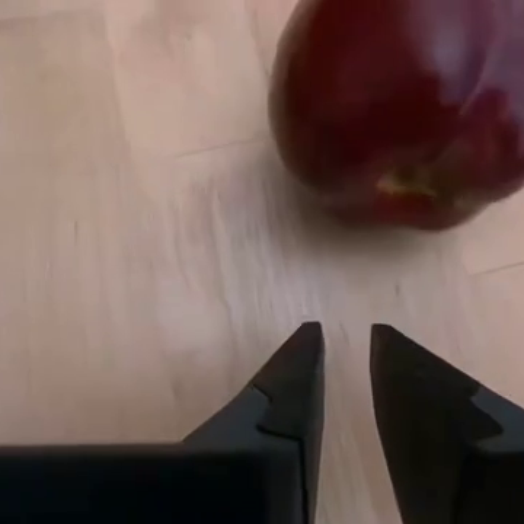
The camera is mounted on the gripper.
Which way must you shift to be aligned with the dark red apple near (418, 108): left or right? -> Right
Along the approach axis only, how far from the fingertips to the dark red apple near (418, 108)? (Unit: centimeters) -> 0.8 cm
